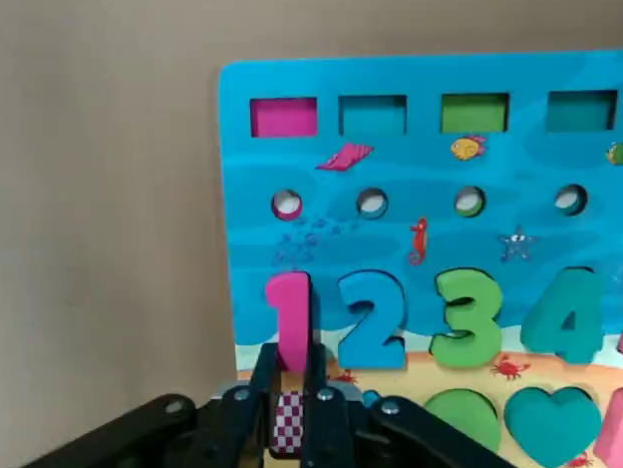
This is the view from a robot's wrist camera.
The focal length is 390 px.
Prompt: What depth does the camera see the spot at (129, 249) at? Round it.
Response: 16cm

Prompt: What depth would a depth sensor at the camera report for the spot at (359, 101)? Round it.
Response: 14cm

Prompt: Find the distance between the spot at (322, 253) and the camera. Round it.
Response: 15cm

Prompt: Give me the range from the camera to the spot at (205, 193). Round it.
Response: 15cm

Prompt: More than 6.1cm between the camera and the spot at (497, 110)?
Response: yes

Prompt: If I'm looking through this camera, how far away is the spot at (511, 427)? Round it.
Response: 15cm

